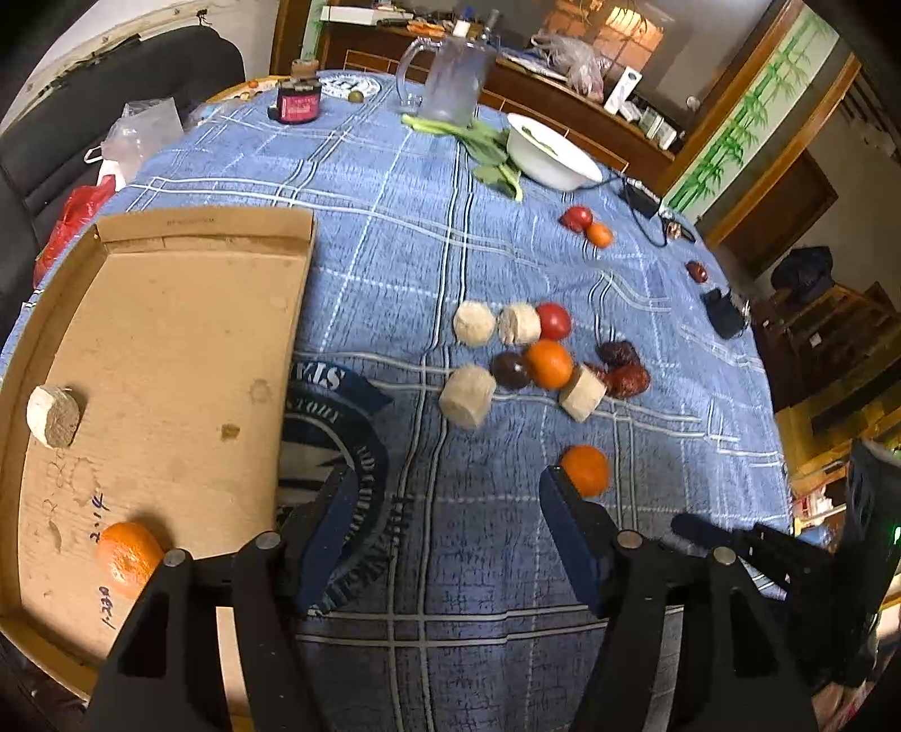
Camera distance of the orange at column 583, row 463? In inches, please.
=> approx. 7.7in
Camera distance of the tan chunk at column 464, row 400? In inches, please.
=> approx. 7.4in
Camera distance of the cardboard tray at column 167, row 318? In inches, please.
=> approx. 6.5in
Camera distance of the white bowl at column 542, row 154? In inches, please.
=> approx. 13.3in
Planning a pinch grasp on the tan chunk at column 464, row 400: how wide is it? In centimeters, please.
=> approx. 2.8cm
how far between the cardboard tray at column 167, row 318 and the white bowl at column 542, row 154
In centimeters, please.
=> approx. 40.8cm
